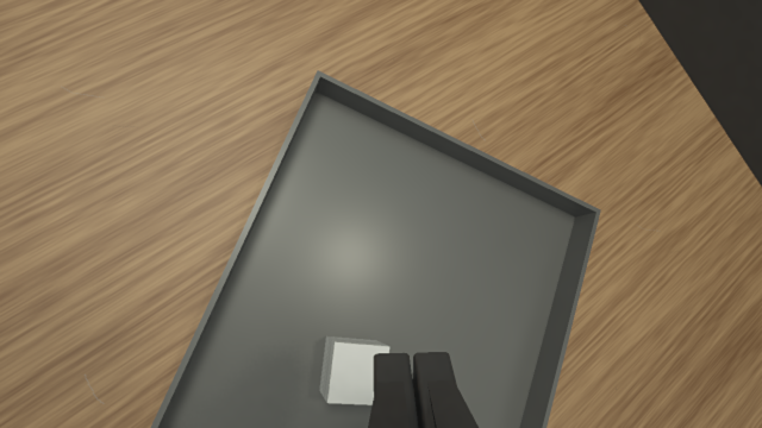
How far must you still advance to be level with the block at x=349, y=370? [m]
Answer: 0.066 m.
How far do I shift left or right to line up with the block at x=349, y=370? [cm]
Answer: Left 2.1 cm.
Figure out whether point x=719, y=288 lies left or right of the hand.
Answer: Right.
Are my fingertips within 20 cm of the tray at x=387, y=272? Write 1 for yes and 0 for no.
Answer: 1
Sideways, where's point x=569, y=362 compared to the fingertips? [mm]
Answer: Right 109 mm.
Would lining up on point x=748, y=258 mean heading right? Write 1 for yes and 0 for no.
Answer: 1
